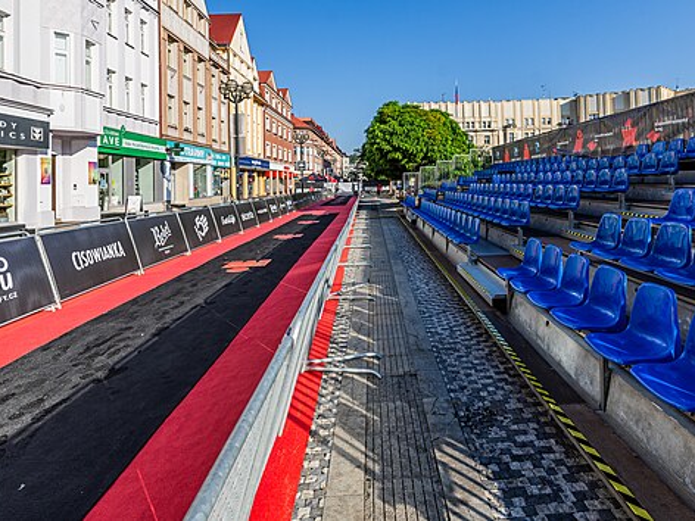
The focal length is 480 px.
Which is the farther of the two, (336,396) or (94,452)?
(336,396)

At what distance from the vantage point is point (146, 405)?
4944mm

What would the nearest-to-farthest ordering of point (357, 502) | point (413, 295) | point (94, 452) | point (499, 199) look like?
1. point (357, 502)
2. point (94, 452)
3. point (413, 295)
4. point (499, 199)

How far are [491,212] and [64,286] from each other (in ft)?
32.9

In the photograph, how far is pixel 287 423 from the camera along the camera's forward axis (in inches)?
173

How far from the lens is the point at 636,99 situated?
62.9 m

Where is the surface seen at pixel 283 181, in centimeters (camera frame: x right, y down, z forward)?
(-870, -1087, 6775)

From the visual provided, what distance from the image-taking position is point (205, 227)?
16745mm

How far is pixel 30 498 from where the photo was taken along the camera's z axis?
356cm

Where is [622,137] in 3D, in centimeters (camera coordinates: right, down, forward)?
(992, -444, 1680)

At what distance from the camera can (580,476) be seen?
10.7ft

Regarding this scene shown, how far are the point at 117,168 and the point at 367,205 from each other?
23.7 metres

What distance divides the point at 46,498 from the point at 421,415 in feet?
9.45

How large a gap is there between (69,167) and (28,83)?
4.36 meters

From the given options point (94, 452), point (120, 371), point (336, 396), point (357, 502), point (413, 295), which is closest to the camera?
point (357, 502)

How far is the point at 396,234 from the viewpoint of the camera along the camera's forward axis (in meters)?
20.7

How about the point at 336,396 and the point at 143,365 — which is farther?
the point at 143,365

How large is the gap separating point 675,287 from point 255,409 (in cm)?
559

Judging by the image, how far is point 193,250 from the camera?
50.4ft

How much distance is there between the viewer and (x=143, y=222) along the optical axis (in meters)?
12.4

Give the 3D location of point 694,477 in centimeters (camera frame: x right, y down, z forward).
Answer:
(212, 133, 282)

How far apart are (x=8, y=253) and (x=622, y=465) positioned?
8492 mm

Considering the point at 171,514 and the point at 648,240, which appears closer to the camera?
the point at 171,514
